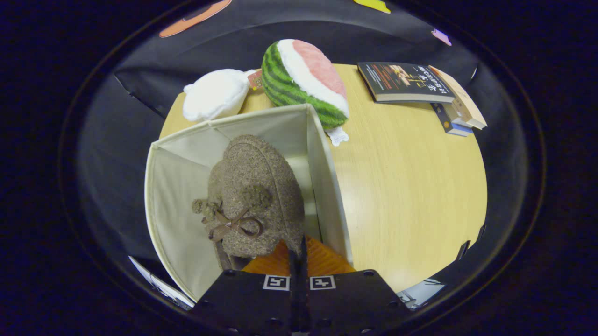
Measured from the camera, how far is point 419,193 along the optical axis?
9.74 inches

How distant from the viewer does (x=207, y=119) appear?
22.8 cm

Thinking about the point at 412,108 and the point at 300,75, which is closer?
the point at 300,75

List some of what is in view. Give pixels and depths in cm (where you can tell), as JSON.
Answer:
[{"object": "watermelon-slice plush", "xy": [303, 81], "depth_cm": 18.8}, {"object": "storage box", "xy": [177, 187]}, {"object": "wooden table", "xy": [402, 196], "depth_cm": 24.9}, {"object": "small brown bow", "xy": [234, 225]}, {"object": "brown fuzzy shoe", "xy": [255, 196]}, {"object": "white plush", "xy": [216, 94], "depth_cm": 21.1}]

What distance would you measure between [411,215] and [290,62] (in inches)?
15.58

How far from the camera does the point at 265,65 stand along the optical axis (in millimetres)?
207

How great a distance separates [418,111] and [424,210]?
324mm

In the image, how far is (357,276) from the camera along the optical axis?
57mm

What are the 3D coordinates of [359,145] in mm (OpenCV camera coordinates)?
(111, -57, 278)

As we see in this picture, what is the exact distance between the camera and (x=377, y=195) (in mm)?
252

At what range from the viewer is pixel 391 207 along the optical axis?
0.24m

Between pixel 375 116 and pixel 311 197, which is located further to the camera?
pixel 375 116

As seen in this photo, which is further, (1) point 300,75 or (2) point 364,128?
(2) point 364,128

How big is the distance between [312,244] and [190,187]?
0.19 m

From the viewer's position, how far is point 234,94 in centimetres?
23.4

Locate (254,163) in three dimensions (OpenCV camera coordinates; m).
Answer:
(-0.043, -0.007, 0.129)

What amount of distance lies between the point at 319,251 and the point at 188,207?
18.4 centimetres

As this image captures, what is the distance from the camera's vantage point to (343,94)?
0.21 meters
